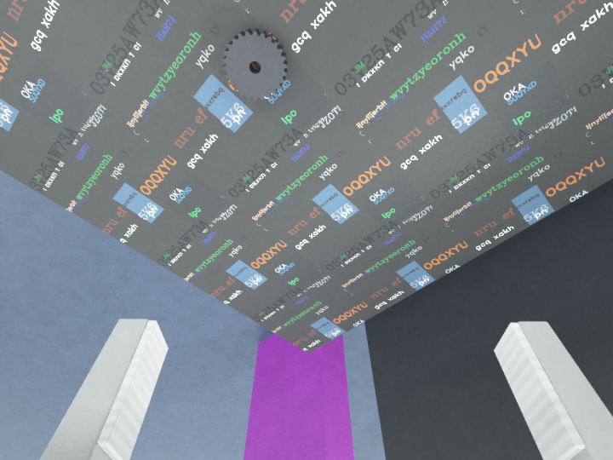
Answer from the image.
How far is the gear at (260, 53) from my fingertips? Tell me briefly.
9.8 inches away.
How far should you strafe to line up with the surface at (246, 122)? Reply in plain English.
2.5 inches to the left to line up with the surface at (246, 122).
Relative to the hand, does the surface at (118, 146) fall on the left or right? Tell me briefly.
Should be left.
